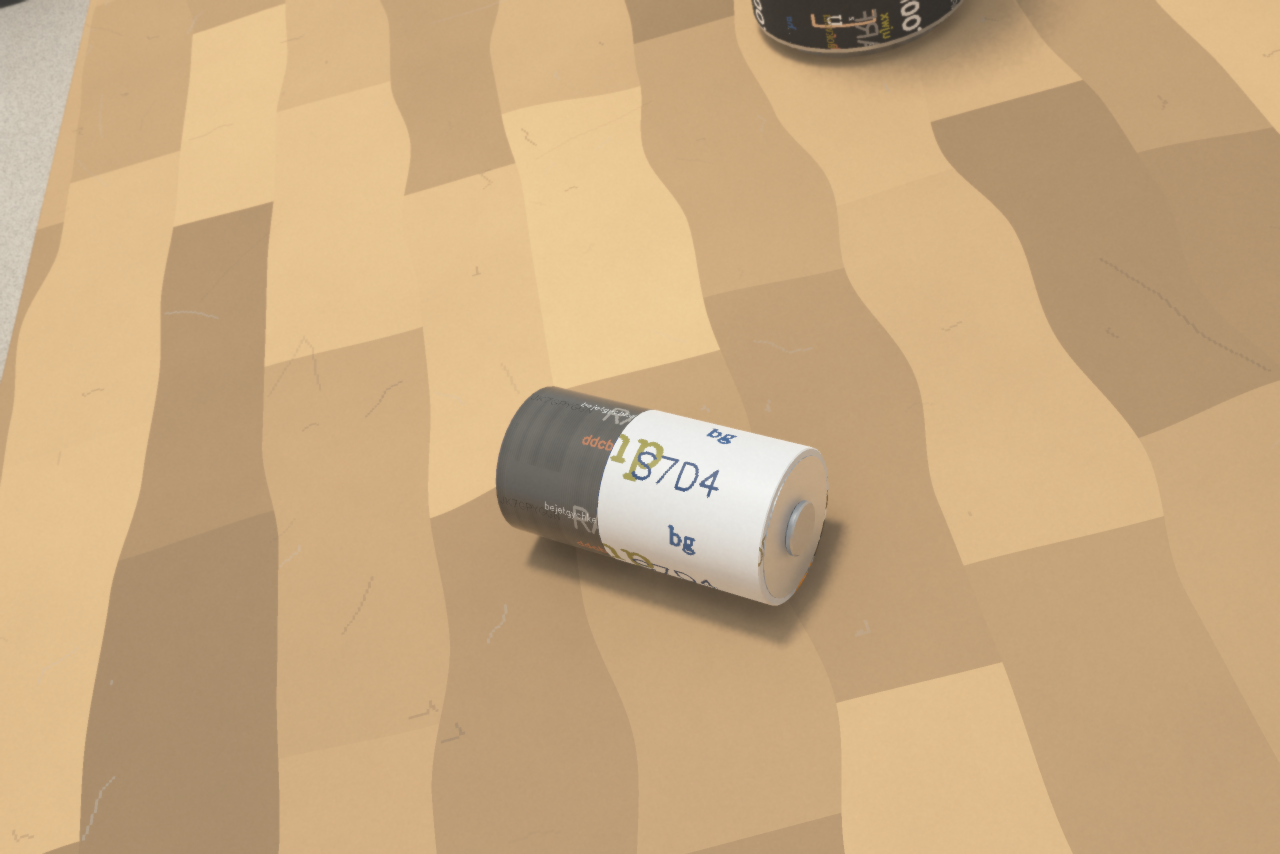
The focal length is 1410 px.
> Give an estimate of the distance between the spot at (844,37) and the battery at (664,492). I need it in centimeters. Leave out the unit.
14.9
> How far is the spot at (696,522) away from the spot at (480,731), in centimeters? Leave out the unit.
5.0
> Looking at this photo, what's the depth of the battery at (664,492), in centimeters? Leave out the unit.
22.2
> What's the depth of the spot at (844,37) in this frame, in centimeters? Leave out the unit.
32.4
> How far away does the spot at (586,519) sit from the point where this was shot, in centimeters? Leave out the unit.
23.1
